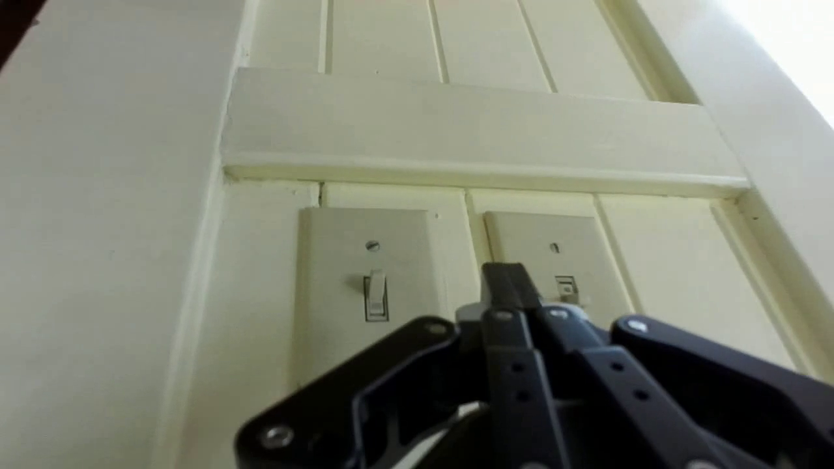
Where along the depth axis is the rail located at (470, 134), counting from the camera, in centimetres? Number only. 27.8
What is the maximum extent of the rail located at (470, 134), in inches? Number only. 12.1
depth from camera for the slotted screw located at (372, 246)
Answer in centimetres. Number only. 23.6
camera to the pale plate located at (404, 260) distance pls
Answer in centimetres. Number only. 23.4
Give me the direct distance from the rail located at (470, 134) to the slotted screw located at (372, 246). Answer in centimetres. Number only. 9.4
